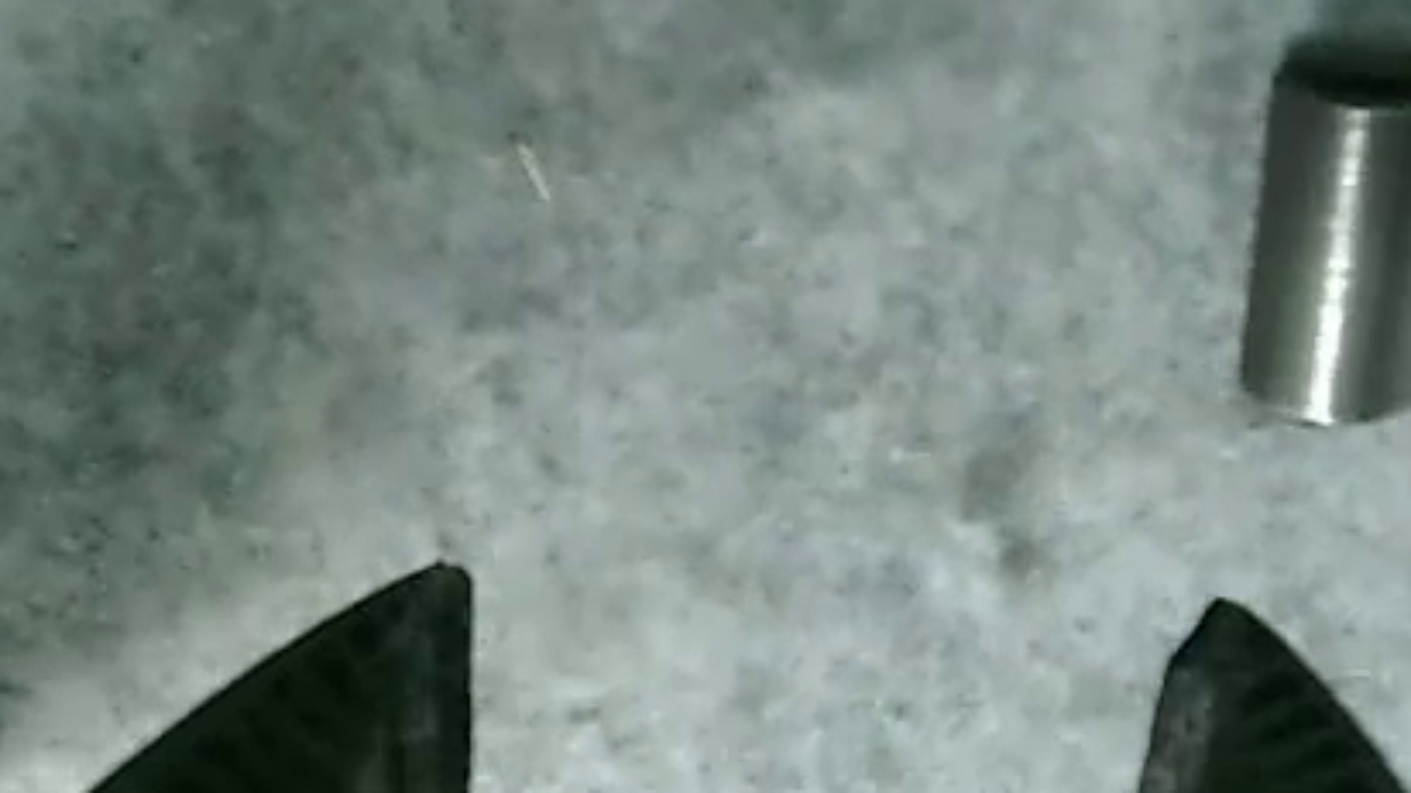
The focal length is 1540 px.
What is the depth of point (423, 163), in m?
0.165
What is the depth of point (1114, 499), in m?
0.179
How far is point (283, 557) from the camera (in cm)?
18.9
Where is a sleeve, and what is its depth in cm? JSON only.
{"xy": [1361, 235], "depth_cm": 15.1}
